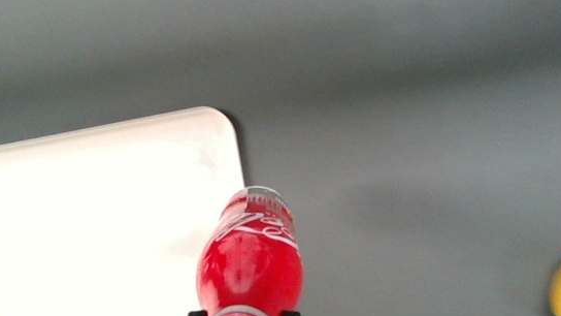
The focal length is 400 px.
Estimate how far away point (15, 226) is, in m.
0.49
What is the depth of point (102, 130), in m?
0.47
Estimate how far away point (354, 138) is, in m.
0.44
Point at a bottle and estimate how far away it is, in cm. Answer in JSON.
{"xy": [245, 280], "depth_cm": 15.2}
